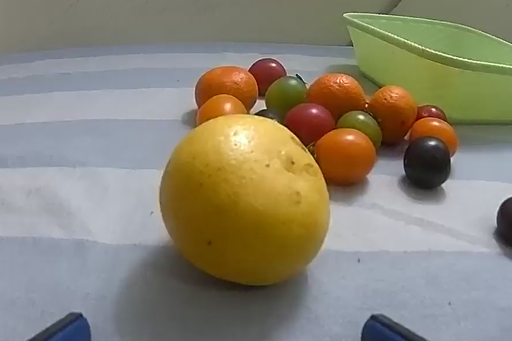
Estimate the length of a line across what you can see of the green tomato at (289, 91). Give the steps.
Real size: about 2.9 cm
Opposite edges: (266, 106), (303, 83)
Apparent size = sqrt((303 - 266)^2 + (106 - 83)^2) = 44 px
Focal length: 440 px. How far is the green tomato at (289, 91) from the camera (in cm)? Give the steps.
Distance = focal length * real size / apparent size = 440 * 2.9 / 44 = 29.0 cm
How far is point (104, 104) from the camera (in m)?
0.34
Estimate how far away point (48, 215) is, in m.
0.23
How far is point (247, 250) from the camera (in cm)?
15.1
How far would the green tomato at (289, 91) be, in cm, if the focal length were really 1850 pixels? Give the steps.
Distance = focal length * real size / apparent size = 1850 * 2.9 / 44 = 121.9 cm
